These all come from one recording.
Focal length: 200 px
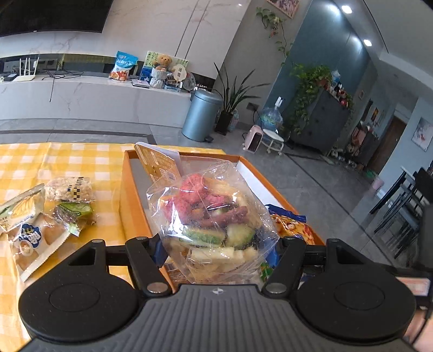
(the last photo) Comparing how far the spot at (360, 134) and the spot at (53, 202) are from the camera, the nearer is the spot at (53, 202).
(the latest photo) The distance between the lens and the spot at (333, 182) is 225 centimeters.
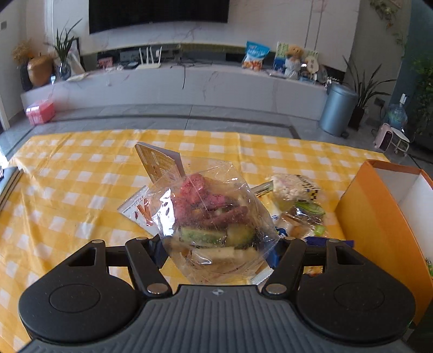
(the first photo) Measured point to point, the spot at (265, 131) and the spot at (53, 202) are 208 centimeters apart.
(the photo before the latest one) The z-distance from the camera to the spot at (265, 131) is 207 centimeters.
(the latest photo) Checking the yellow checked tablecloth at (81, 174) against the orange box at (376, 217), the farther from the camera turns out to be the yellow checked tablecloth.
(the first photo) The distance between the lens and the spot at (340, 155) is 364 centimeters.
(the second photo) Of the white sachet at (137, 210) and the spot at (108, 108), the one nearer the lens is the white sachet at (137, 210).
